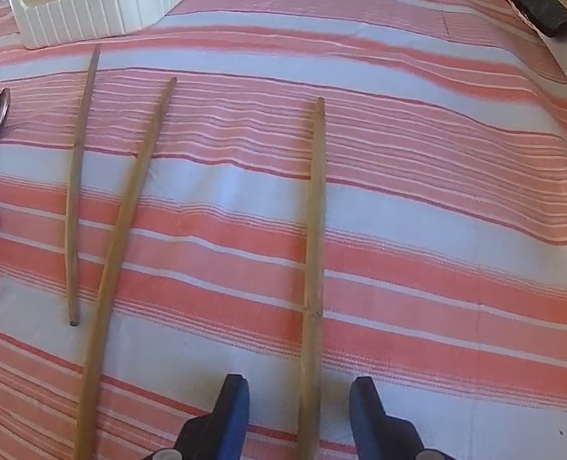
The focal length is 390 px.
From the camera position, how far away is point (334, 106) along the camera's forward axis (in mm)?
208

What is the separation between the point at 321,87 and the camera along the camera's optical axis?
0.723 ft

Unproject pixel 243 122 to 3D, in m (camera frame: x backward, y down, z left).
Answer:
(-0.200, -0.057, 0.021)

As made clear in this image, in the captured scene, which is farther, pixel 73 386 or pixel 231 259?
pixel 231 259

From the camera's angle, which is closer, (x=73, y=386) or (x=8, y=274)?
(x=73, y=386)

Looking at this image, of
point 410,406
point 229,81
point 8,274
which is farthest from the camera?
point 229,81

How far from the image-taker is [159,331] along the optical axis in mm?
131

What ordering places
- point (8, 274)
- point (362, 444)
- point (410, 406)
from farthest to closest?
point (8, 274) > point (410, 406) > point (362, 444)

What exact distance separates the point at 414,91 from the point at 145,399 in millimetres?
218

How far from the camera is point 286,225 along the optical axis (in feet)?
0.523

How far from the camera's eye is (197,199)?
16.8cm

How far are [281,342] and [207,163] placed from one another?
0.311 feet

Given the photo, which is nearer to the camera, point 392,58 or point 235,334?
point 235,334

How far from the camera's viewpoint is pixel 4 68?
27.8 cm

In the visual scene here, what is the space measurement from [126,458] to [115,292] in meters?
0.064

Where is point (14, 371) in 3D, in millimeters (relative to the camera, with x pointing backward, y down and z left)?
(-118, 51, 108)

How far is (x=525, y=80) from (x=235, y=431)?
284mm

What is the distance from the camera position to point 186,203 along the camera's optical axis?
16.7 centimetres

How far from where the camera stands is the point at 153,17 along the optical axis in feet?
0.950

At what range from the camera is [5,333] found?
128 millimetres

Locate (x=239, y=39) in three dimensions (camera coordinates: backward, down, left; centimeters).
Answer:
(-26.1, -14.2, 3.3)

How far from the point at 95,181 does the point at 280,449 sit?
150 millimetres

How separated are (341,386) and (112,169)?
0.149 meters
